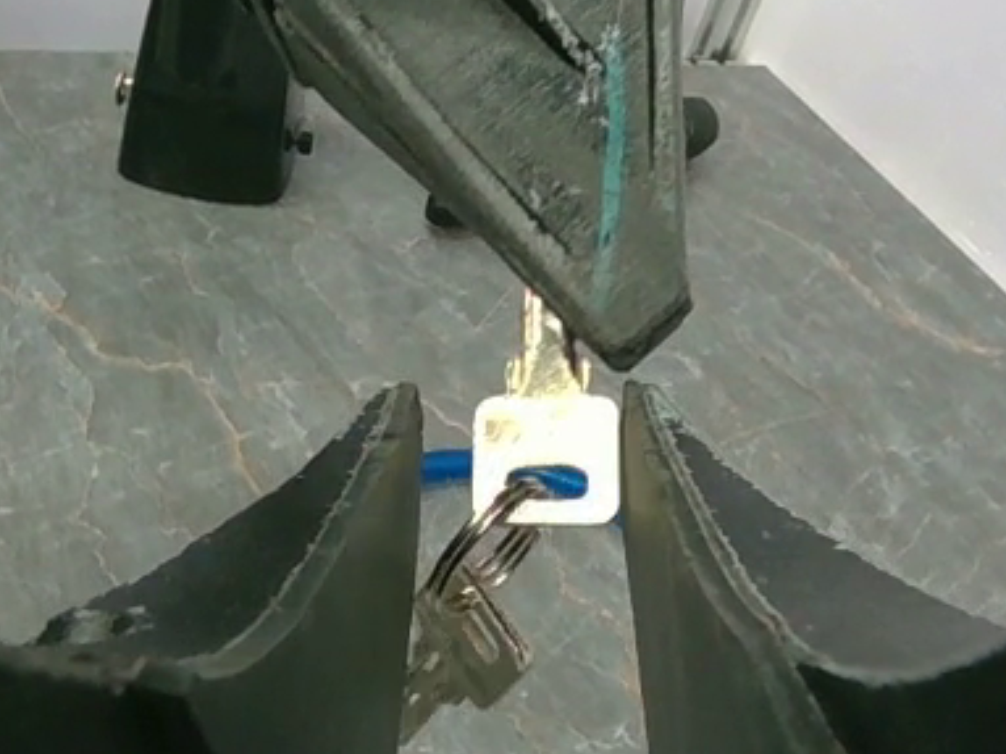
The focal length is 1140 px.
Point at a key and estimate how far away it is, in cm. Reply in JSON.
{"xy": [547, 424], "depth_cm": 14.4}
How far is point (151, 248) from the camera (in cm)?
55.4
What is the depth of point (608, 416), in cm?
14.7
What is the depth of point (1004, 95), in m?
0.753
